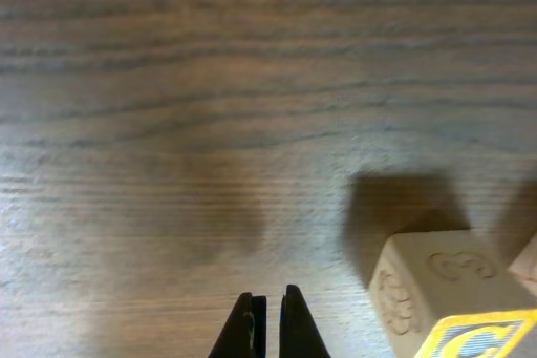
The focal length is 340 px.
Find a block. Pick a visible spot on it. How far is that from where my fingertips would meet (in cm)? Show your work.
Where the fingertips would meet: pixel (256, 310), depth ≈ 9.5 cm
Block: pixel (459, 313), depth ≈ 8.3 cm
Ahead = object depth - fingertip depth = 8.3 - 9.5 = -1.2 cm
Right of the fingertips ≈ 5.0 cm
Down from the fingertips ≈ -0.4 cm
Straight-line distance = √(ahead² + right² + down²) = √((-1.2)² + 5.0² + (-0.4)²) = 5.2 cm
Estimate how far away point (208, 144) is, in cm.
8.2
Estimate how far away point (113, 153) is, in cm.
8.0
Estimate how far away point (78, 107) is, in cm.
7.3
